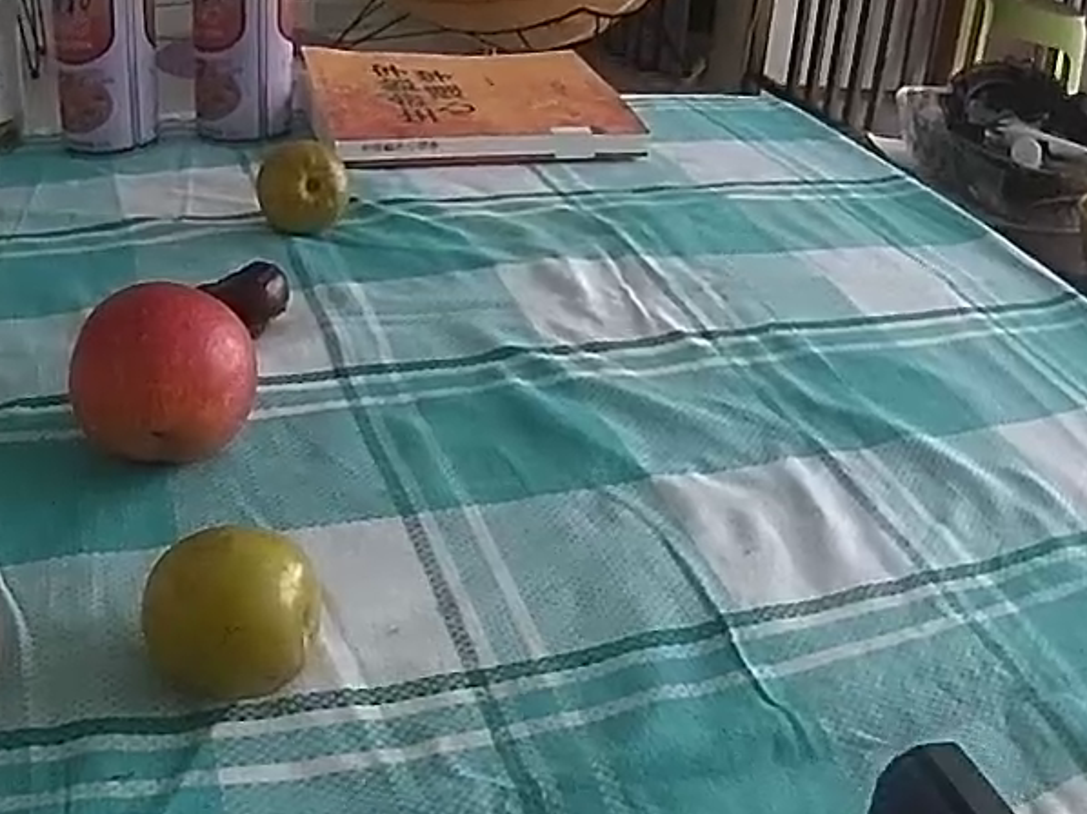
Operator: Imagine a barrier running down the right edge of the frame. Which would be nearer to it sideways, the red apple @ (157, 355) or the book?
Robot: The book
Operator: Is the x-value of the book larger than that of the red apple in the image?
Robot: Yes
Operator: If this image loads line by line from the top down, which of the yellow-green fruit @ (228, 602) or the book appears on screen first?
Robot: The book
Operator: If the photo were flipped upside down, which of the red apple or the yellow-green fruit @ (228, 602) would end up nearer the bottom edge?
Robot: The red apple
